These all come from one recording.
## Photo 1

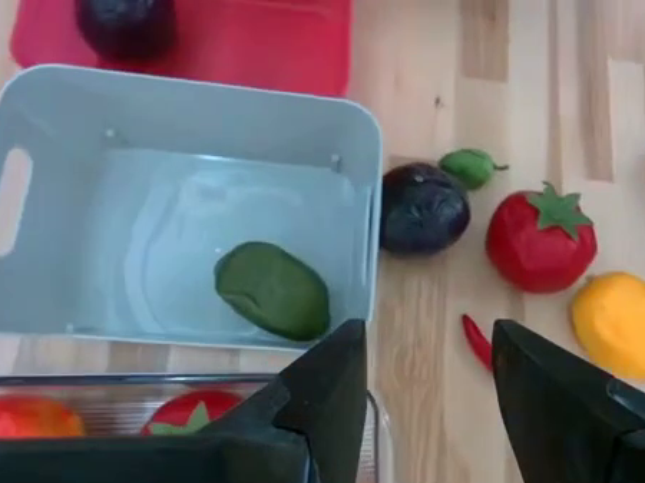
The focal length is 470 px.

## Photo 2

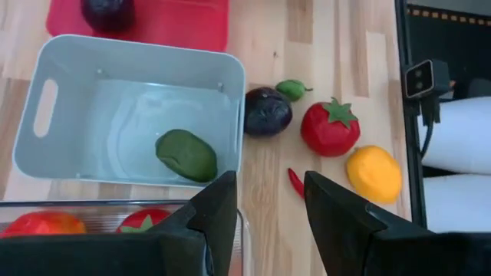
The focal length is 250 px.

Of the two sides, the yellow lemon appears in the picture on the right.
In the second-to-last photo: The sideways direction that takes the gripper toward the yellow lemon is right.
